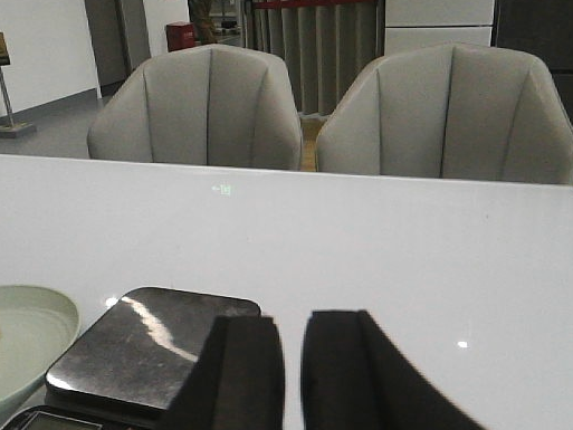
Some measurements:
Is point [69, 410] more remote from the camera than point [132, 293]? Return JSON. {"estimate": false}
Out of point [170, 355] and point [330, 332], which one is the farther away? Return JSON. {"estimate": "point [170, 355]"}
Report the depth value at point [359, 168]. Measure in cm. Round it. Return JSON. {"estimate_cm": 114}
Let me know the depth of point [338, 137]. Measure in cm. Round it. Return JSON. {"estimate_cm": 110}
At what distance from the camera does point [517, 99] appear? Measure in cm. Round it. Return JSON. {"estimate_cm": 105}
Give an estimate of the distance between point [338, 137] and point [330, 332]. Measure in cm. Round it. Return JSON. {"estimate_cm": 102}
